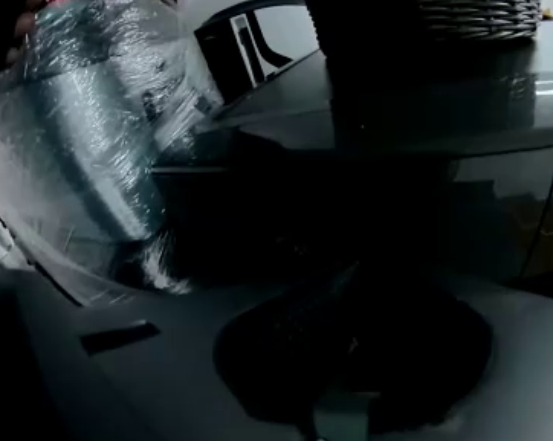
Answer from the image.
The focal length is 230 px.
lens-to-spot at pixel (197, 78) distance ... 0.503 meters
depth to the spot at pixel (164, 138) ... 0.441 meters
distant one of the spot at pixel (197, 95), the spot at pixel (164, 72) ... the spot at pixel (197, 95)
